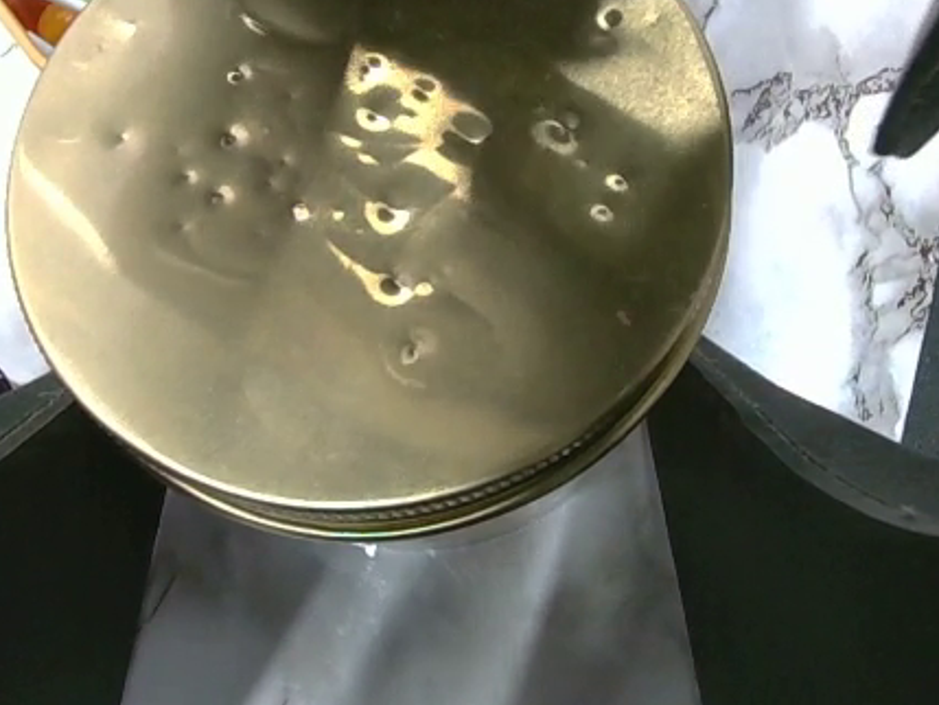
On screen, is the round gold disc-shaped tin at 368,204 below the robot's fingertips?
no
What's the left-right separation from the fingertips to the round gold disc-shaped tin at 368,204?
0.3 cm to the left
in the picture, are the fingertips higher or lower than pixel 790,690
higher
